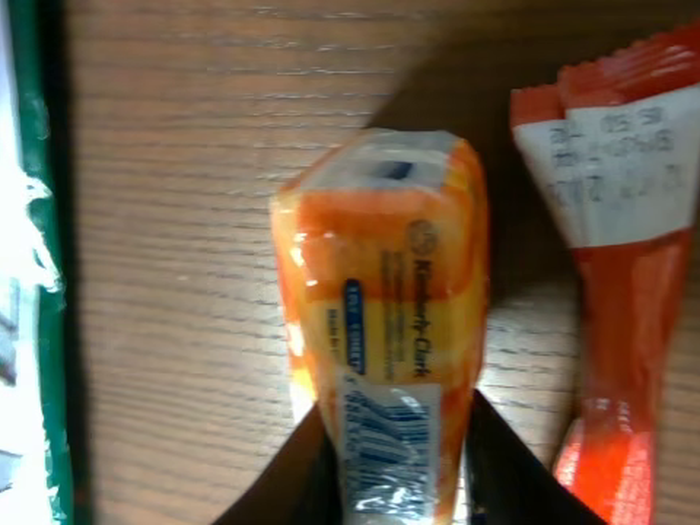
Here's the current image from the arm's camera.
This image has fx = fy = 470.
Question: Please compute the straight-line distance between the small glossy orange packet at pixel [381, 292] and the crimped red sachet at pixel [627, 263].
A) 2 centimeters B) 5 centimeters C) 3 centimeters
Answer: B)

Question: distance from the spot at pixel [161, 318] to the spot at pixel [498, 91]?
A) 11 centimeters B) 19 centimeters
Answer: A)

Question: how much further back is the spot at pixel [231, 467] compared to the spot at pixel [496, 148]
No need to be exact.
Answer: 5 centimeters

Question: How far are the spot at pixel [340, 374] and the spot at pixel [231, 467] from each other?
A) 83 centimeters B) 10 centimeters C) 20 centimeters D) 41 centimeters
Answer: B)

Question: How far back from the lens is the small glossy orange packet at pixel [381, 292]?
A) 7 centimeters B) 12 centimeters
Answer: A)

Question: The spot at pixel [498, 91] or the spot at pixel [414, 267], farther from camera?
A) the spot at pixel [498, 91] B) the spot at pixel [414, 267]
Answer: A)

